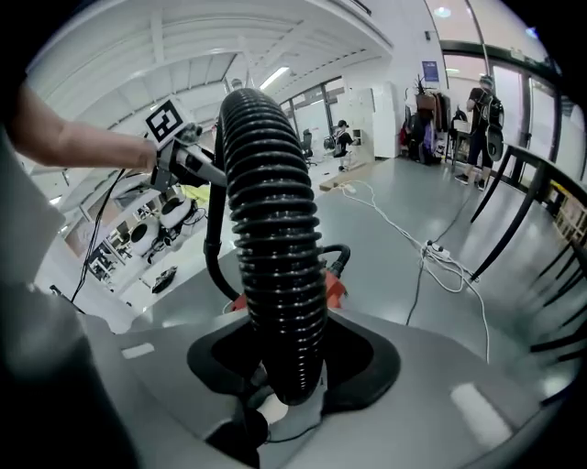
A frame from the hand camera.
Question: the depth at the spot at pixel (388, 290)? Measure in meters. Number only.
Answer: 0.615

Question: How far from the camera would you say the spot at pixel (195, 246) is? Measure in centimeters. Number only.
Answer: 164.7

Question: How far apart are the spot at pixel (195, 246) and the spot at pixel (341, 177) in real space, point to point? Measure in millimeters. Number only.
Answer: 2534

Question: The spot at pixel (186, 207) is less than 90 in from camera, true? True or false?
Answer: true

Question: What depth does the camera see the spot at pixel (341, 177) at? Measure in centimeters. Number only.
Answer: 224.8

